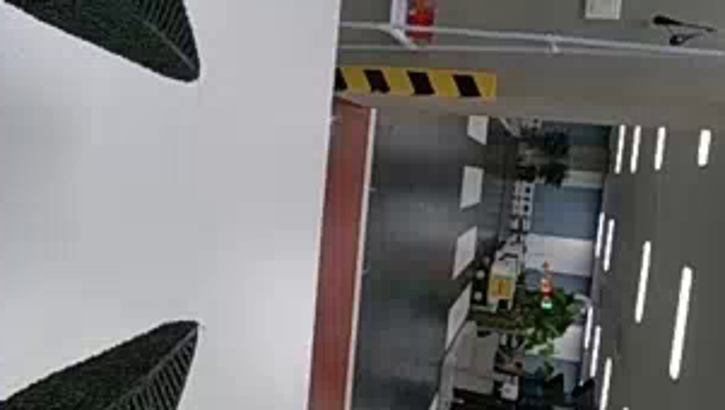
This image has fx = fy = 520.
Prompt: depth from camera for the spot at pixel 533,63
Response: ~195.4 centimeters

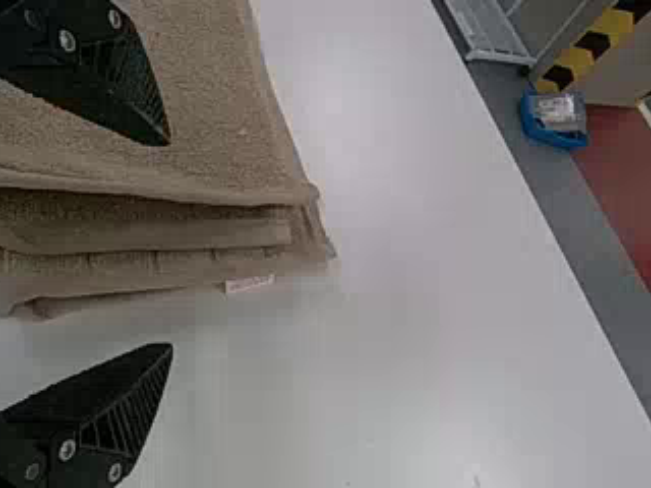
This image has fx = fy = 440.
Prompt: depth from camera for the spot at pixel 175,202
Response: ~23.1 centimeters

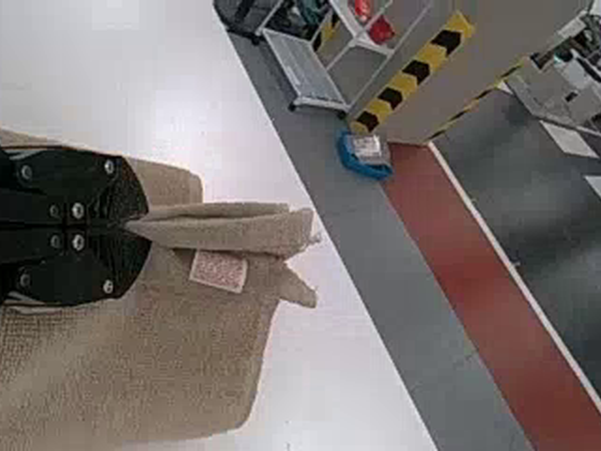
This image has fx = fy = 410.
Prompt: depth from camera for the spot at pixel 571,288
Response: ~307.0 centimeters

